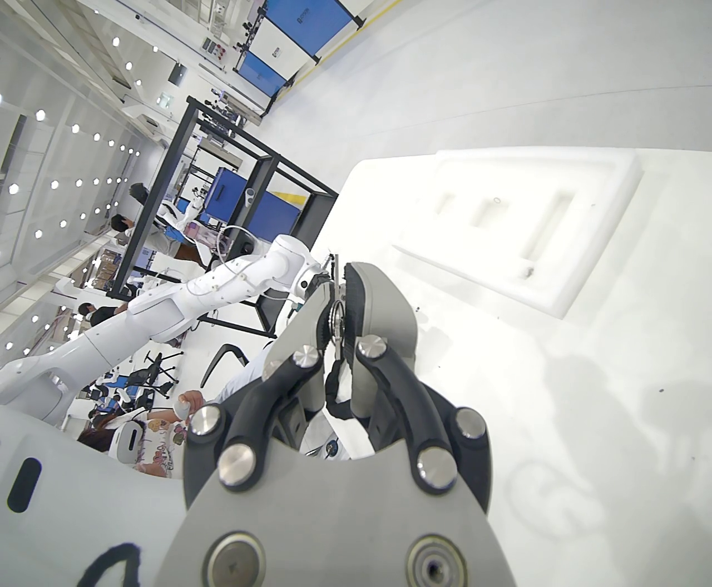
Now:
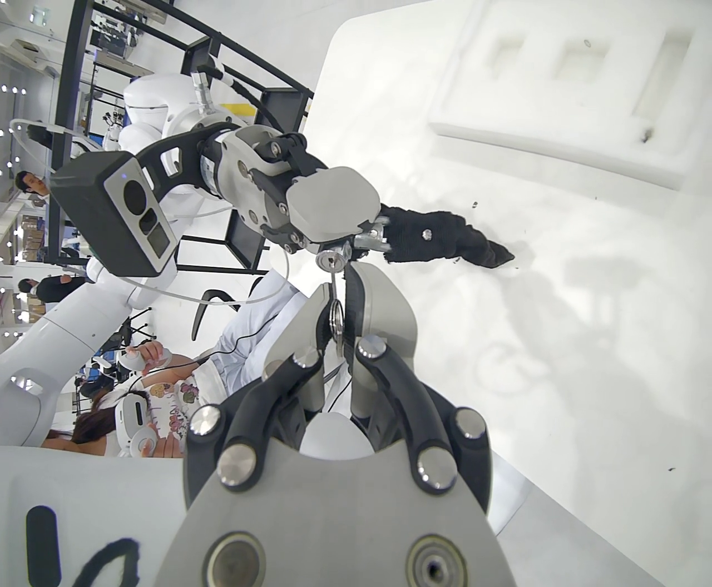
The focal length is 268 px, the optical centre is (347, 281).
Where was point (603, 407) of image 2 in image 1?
[492, 510]
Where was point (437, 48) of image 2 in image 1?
[411, 190]
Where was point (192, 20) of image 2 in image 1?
[261, 145]
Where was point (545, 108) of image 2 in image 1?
[464, 245]
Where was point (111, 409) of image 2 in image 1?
[112, 430]
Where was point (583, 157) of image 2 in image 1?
[483, 284]
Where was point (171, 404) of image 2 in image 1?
[161, 440]
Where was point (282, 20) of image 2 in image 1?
[343, 139]
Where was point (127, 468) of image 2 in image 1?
[102, 460]
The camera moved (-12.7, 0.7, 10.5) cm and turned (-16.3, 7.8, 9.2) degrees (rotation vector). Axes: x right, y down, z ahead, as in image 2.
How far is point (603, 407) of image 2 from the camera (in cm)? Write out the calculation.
In image 1: (492, 510)
Lens distortion: too large to triangulate
Depth by eye ≈ 27.4 cm
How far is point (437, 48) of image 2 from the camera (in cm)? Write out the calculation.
In image 1: (411, 190)
Lens distortion: too large to triangulate
Depth by eye ≈ 40.7 cm
